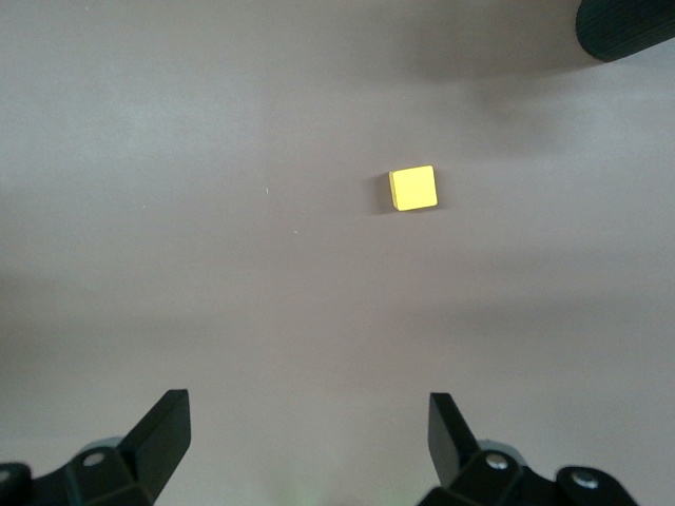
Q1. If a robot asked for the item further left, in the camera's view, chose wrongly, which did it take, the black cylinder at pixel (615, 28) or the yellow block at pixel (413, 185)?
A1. the black cylinder

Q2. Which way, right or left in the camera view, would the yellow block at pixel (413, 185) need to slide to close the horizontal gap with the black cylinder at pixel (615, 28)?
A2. right

